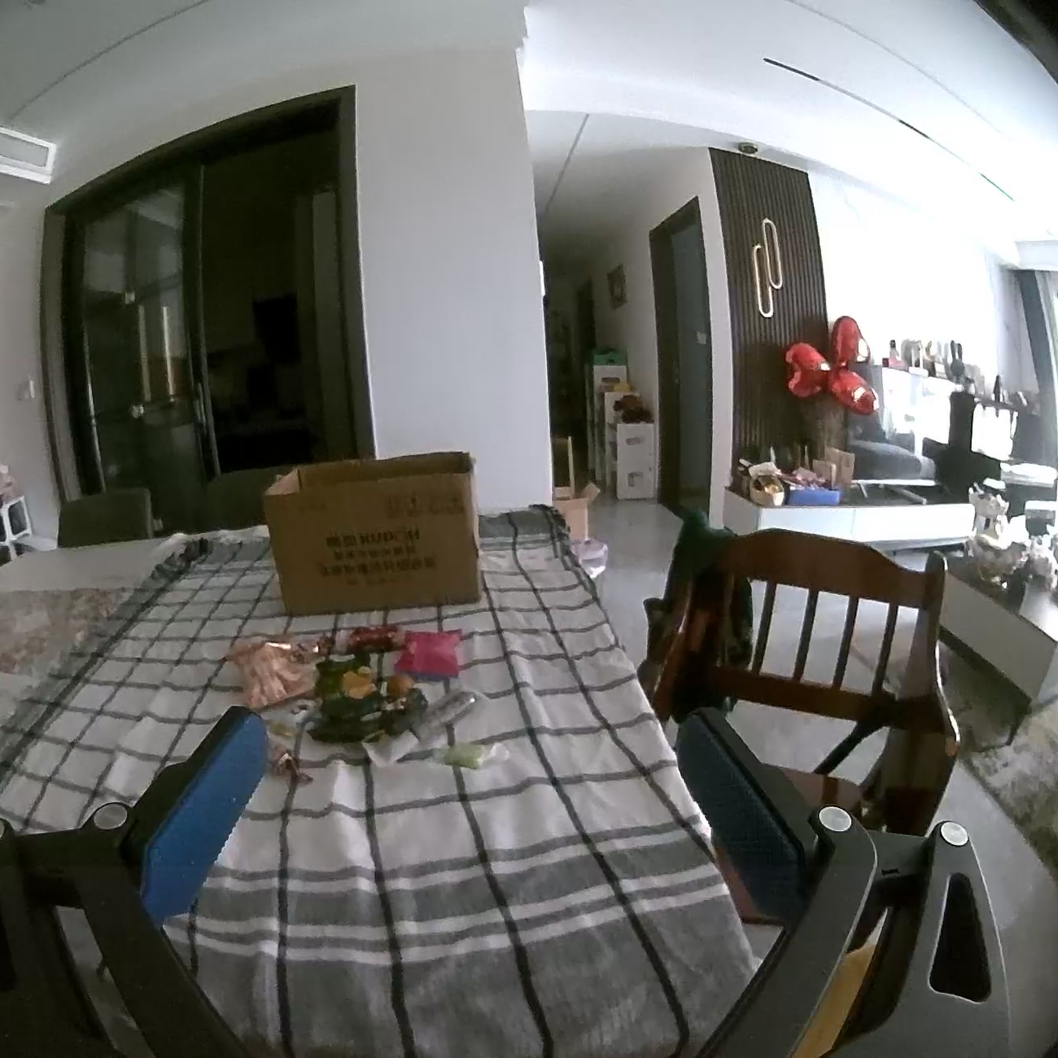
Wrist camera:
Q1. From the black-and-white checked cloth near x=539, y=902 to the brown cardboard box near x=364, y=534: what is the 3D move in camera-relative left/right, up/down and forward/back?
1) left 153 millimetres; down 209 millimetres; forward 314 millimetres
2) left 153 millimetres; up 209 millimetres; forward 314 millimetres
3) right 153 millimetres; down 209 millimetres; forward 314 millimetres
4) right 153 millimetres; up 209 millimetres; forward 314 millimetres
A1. 2

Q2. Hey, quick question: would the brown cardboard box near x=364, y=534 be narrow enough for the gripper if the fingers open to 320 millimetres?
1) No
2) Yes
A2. 2

